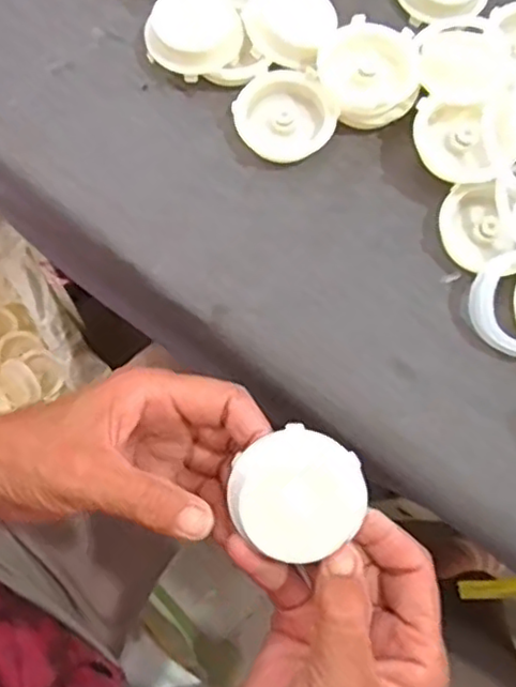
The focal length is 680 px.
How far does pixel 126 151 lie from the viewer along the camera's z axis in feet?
1.31

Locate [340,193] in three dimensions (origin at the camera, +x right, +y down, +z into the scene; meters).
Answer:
(0.048, -0.090, 0.409)

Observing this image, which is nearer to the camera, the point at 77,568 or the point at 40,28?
the point at 40,28

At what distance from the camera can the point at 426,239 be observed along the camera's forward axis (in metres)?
0.41

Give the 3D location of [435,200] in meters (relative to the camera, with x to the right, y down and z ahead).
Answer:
(0.103, -0.084, 0.408)

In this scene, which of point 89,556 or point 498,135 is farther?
point 89,556

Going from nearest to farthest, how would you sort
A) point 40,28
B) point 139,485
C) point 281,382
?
1. point 139,485
2. point 281,382
3. point 40,28

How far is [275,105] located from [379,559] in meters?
0.26

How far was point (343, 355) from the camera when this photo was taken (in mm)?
382

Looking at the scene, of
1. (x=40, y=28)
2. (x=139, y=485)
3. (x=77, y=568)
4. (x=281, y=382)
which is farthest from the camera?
(x=77, y=568)

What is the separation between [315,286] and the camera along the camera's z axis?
0.39 meters

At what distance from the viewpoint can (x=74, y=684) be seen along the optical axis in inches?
15.14

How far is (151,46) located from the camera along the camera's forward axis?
410 millimetres

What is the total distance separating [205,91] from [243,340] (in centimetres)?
16.0

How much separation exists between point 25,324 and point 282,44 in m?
0.53

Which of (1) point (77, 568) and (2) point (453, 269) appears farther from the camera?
(1) point (77, 568)

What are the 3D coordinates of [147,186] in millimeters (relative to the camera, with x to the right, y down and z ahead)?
(-66, -92, 396)

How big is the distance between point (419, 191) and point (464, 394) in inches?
4.81

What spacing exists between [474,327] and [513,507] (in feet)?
0.32

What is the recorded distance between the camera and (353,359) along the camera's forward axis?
0.38 metres

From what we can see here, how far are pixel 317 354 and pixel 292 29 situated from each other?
0.643 ft

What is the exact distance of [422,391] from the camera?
38.2 cm

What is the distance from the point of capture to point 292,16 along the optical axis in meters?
0.41
